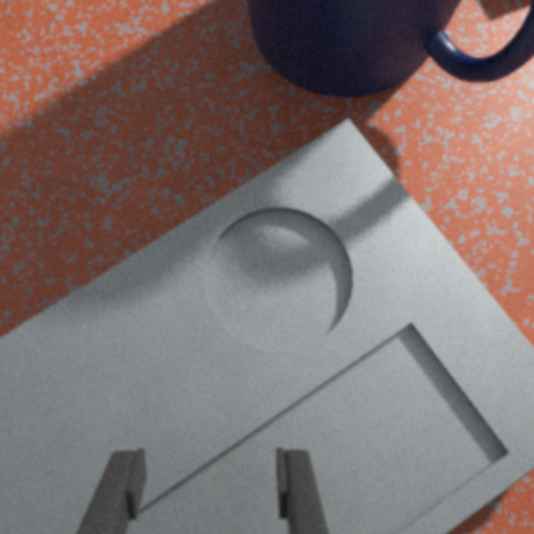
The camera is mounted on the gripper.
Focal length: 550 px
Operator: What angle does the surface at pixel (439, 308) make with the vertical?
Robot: 90°
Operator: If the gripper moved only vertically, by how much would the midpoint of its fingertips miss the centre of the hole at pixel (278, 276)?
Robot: 6 cm
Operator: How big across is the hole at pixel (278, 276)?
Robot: 5 cm
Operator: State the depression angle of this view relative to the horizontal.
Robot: 76°
